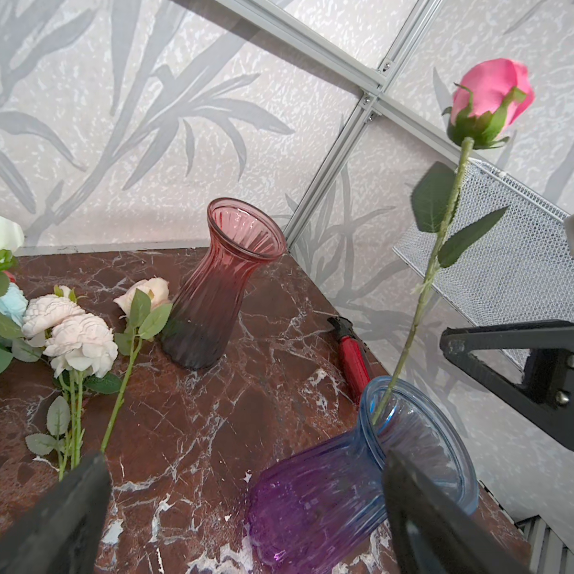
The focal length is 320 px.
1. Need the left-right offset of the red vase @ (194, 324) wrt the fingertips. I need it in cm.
left 6.1 centimetres
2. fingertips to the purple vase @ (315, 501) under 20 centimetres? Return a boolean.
false
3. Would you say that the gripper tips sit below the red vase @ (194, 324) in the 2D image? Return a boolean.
true
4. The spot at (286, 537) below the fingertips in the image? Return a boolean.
true
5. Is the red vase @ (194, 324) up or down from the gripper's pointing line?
down
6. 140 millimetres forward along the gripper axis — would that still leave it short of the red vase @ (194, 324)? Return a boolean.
true
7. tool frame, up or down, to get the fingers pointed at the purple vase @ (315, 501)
down
